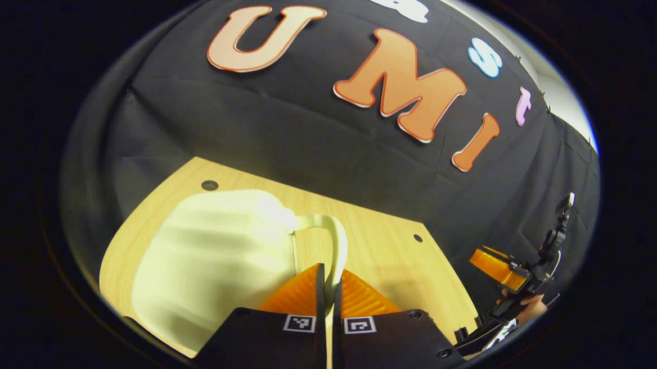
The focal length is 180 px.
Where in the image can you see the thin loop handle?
[339,242]

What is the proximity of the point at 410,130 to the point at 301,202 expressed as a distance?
1.542ft

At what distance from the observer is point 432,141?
0.553 metres

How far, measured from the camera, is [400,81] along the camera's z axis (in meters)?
0.414

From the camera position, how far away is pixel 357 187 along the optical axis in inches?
26.94

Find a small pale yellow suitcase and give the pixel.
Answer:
[219, 265]

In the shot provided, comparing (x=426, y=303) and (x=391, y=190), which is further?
(x=391, y=190)

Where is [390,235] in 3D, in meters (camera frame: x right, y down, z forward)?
(0.248, 0.229, 0.663)

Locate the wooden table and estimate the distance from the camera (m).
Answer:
(387,254), 0.555 m

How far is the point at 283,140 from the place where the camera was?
1.747 feet

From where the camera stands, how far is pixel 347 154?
58.3 cm

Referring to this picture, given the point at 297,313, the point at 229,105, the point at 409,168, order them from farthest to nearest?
the point at 409,168
the point at 229,105
the point at 297,313

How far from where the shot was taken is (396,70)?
0.392m

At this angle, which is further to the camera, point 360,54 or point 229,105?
point 229,105

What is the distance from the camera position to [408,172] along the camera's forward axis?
0.645 metres

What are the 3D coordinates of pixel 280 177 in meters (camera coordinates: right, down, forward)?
(-0.174, -0.030, 0.633)

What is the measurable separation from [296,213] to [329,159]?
22.9 centimetres

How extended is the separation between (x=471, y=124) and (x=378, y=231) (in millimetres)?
612

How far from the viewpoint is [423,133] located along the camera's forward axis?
52.9cm

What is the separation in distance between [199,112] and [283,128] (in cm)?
29.7
